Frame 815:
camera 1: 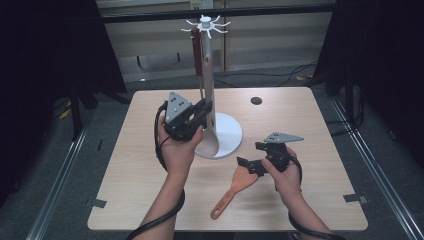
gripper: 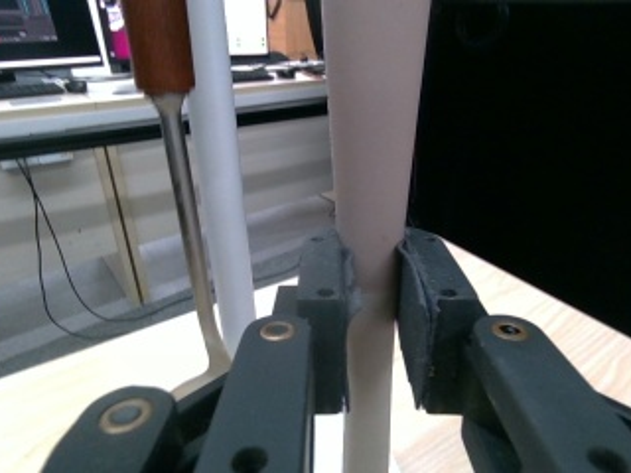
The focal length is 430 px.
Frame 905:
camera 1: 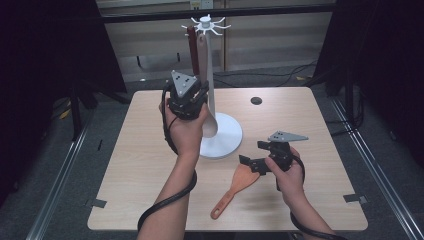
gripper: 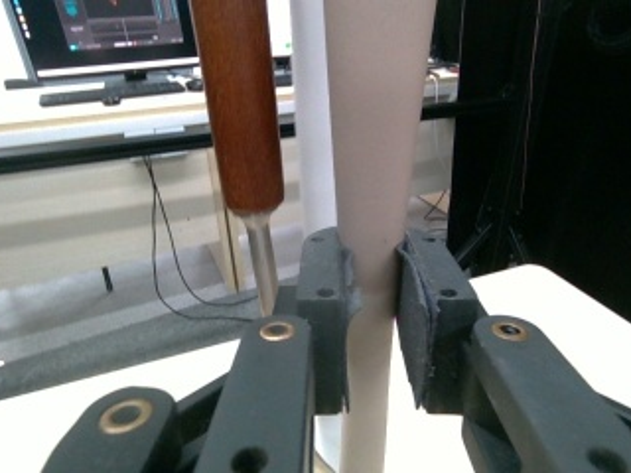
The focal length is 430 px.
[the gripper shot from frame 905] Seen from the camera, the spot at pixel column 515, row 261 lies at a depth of 1.5 m.
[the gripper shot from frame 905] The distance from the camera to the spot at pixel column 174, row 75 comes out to 1.6 m.
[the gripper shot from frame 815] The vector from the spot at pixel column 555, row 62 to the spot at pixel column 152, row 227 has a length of 1.3 m.
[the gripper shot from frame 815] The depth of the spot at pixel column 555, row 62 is 1.1 m.
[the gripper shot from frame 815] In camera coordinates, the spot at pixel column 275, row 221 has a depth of 2.1 m.
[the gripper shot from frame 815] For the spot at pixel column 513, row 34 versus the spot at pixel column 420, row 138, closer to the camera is the spot at pixel column 513, row 34.
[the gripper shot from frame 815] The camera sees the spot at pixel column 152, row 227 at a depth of 1.5 m.
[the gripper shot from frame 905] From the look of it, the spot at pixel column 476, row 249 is 1.5 m from the camera.
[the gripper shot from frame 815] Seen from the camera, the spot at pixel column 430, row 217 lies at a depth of 1.6 m.
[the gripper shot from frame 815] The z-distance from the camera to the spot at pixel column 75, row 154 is 1.3 m.
